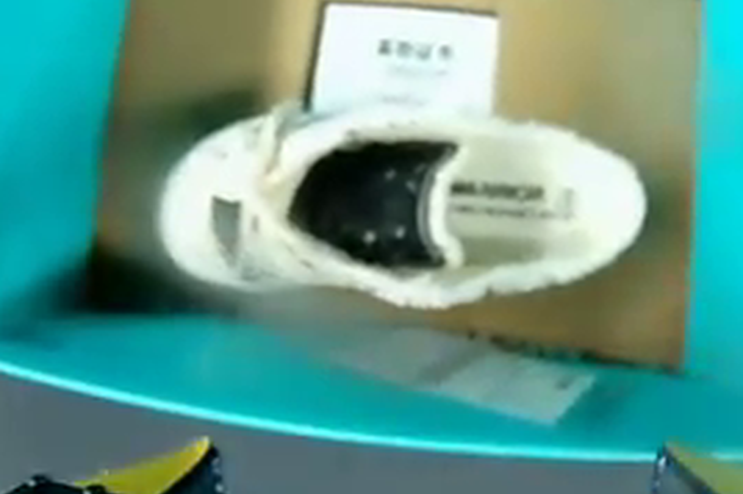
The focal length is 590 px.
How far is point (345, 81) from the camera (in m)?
0.340
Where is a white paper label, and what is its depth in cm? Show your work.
Location: (381, 51)
Opposite edges: (317, 56), (495, 59)
Size in pixels = sqrt((495 - 317)^2 + (59 - 56)^2) = 178 px
True size: about 10.8 cm
Distance from the camera = focal length * true size / size in pixels = 590 * 10.8 / 178 = 35.8 cm
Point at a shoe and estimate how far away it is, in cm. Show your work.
Location: (425, 209)
Opposite edges: (392, 302), (413, 109)
Size in pixels = sqrt((413 - 392)^2 + (302 - 109)^2) = 194 px
True size: about 8.6 cm
Distance from the camera = focal length * true size / size in pixels = 590 * 8.6 / 194 = 26.2 cm
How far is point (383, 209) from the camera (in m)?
0.267
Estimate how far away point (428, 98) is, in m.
0.340
